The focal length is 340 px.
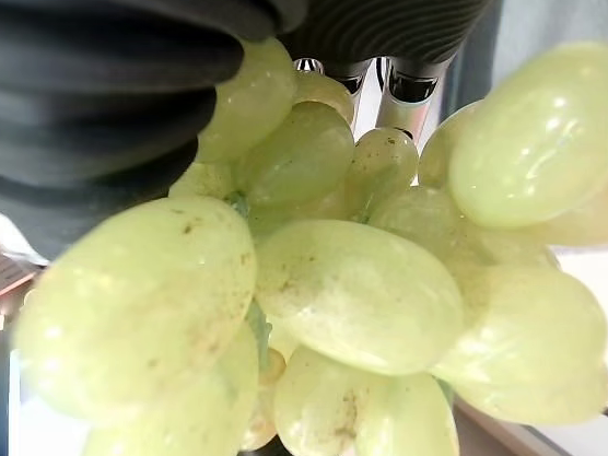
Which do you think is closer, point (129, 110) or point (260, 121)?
point (129, 110)

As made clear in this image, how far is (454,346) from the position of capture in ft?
0.211

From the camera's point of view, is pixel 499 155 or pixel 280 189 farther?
pixel 280 189

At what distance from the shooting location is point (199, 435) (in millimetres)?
58

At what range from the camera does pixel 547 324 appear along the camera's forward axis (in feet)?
0.198

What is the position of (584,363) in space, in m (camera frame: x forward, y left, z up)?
(0.059, -0.049, -0.024)

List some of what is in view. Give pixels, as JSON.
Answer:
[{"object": "grapes", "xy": [351, 291]}]

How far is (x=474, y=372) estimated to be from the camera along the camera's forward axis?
2.51 inches

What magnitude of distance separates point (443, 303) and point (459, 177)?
28mm

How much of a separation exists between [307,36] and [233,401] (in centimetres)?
7.8

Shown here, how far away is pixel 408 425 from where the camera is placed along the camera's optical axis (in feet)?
0.218

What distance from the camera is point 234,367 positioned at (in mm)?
63

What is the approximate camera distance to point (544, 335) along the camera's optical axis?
0.197 feet

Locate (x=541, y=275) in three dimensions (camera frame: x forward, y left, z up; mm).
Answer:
(66, -45, -9)

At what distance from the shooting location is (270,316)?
0.222ft

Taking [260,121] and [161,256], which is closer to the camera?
[161,256]

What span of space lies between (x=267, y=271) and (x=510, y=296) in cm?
4.6

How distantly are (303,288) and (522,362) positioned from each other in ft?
0.133
